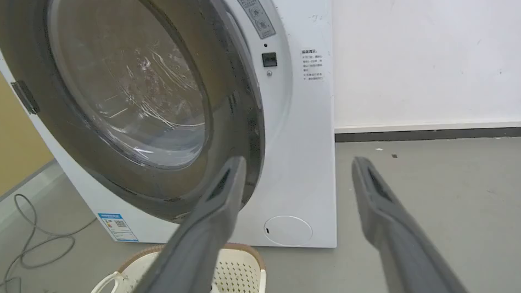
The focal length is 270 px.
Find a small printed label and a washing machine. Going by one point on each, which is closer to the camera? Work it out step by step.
Small printed label: at (311, 57), depth ~ 40.2 cm
Washing machine: at (160, 49), depth ~ 46.6 cm
Comparison: 40.2 < 46.6
Answer: small printed label
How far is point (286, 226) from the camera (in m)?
0.628
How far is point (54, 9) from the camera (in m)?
0.397
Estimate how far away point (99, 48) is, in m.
0.465
